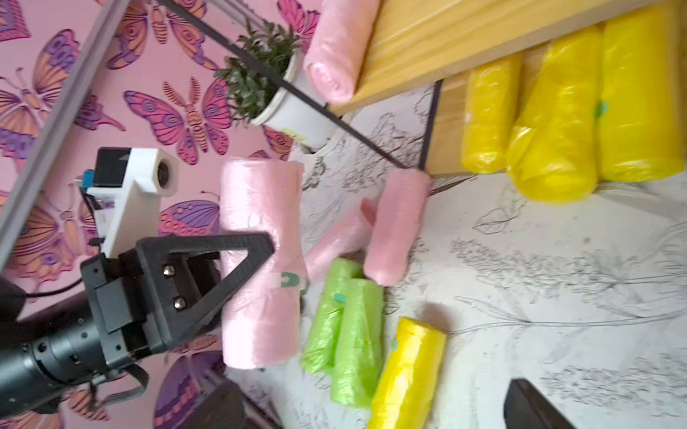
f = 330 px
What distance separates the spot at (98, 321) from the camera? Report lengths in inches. roughly 8.2 in
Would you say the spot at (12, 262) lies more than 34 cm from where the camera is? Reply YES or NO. YES
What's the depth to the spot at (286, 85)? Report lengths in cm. roughly 31.4 cm
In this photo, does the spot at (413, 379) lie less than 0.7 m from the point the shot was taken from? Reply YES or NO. YES
